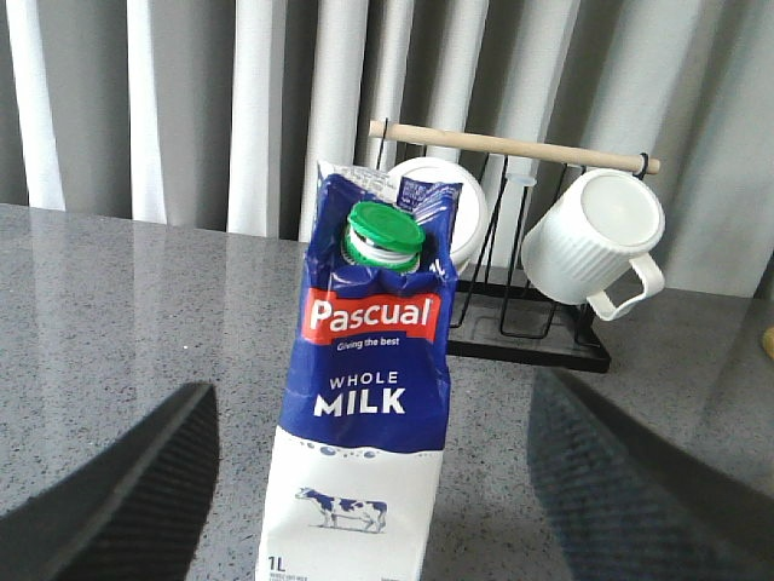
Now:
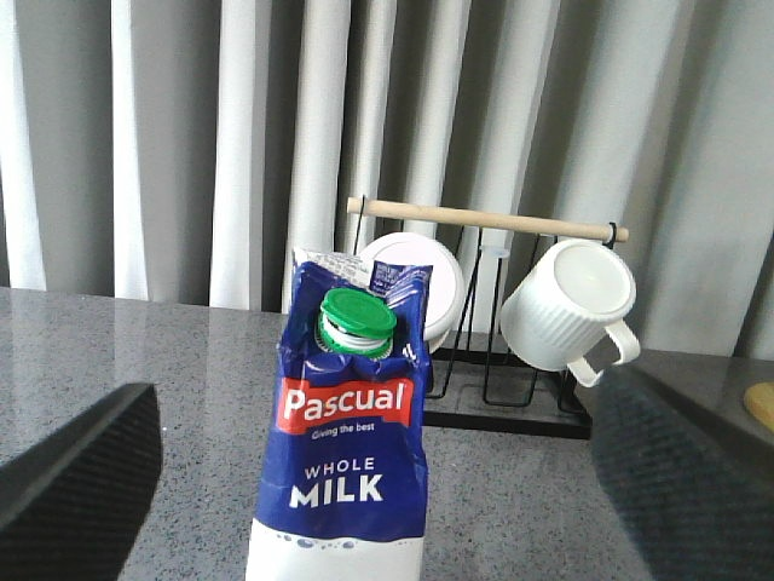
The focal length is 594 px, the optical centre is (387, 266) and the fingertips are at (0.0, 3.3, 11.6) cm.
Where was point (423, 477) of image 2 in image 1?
[446, 393]
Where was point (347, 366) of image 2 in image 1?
[374, 279]
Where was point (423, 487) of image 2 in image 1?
[445, 402]
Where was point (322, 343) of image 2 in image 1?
[348, 256]
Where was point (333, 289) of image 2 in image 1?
[360, 203]
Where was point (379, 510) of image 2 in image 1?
[400, 422]
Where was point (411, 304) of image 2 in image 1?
[440, 220]
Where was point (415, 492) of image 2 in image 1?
[437, 406]
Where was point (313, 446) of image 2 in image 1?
[338, 357]
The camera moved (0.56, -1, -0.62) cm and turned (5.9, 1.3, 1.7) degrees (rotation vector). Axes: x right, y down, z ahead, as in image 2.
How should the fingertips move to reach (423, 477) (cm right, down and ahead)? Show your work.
Match in image 1: (446, 393)
Lens distortion: small
Corrected for the turn = (446, 393) rotated by (-5.9, -1.3, -1.7) degrees = (439, 457)
Disparity in y = 457 - 477 = -20 px
Pixels from centre = 457 - 266 = 191 px
Depth = (focal length * move down - pixels from centre * move ahead) / disparity = (594 * (-1) - 191 * (-0.62)) / (-20) = (-594 - (-118.42)) / (-20) = -475.58 / (-20) = 23.8 cm
Right of the camera = (x - centre x) * depth / focal length = (423 - 387) * 23.8 / 594 = 1.4 cm
Down from the camera = (y - centre y) * depth / focal length = (477 - 266) * 23.8 / 594 = 8.5 cm
From the fingertips = (right, down, depth) - fingertips = (1.4, 8.5, 23.8) - (0.0, 3.3, 11.6) = (1.4, 5.2, 12.2) cm
Would closing now pinch that exact spot? no
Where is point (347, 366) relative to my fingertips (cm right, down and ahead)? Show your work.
Match in image 1: (374, 279)
Lens distortion: small
Corrected for the turn = (374, 279) rotated by (-5.9, -1.3, -1.7) degrees = (362, 341)
Disparity in y = 341 - 366 = -25 px
Pixels from centre = 341 - 266 = 75 px
Depth = (focal length * move down - pixels from centre * move ahead) / disparity = (594 * (-1) - 75 * (-0.62)) / (-25) = (-594 - (-46.5)) / (-25) = -547.5 / (-25) = 21.9 cm
Right of the camera = (x - centre x) * depth / focal length = (347 - 387) * 21.9 / 594 = -1.5 cm
Down from the camera = (y - centre y) * depth / focal length = (366 - 266) * 21.9 / 594 = 3.7 cm
From the fingertips = (right, down, depth) - fingertips = (-1.5, 3.7, 21.9) - (0.0, 3.3, 11.6) = (-1.5, 0.4, 10.3) cm
Would closing now pinch that exact spot? no
